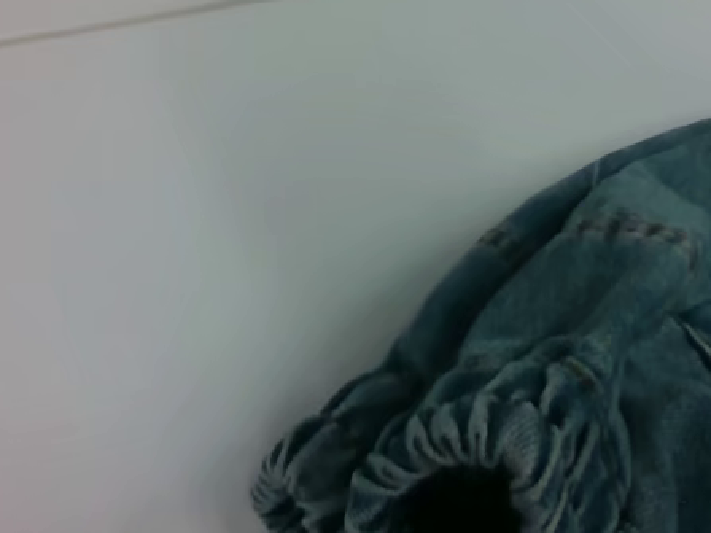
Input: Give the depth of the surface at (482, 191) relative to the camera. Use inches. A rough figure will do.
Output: 12 in
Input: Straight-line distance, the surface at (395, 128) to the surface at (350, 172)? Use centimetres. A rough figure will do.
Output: 3 cm
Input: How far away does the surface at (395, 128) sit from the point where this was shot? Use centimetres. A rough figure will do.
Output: 31 cm
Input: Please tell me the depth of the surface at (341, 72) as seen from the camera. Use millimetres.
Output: 325 mm
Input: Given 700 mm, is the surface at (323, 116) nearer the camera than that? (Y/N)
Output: Y
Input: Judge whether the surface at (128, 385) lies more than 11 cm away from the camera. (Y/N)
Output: Y
